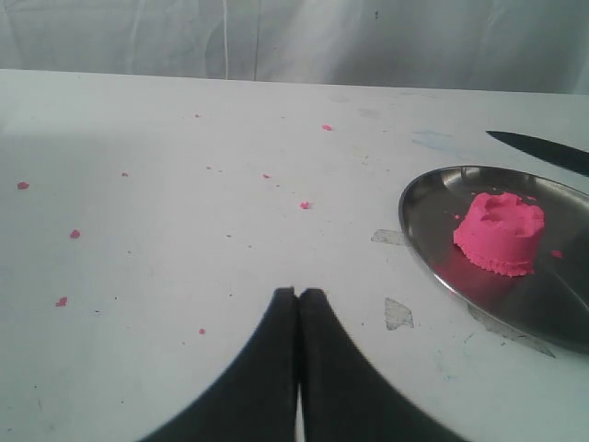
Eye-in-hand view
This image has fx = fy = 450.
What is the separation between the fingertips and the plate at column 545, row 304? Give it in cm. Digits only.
32.4
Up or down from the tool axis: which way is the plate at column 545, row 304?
down
